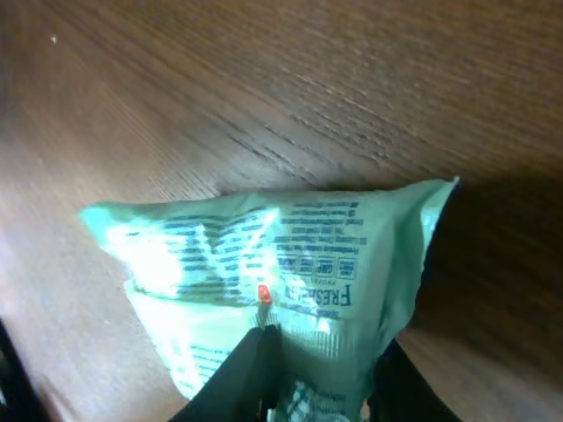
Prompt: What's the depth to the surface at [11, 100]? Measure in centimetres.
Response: 29.8 cm.

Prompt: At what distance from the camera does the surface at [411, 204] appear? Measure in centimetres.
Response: 7.5 cm.

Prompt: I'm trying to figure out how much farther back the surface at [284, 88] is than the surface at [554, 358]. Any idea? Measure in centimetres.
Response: 4.2 cm.

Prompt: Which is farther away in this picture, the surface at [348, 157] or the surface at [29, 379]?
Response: The surface at [29, 379].

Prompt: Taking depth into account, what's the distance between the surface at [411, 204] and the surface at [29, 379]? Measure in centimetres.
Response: 41.0 cm.

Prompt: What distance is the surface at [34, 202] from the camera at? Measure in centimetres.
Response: 29.1 cm.

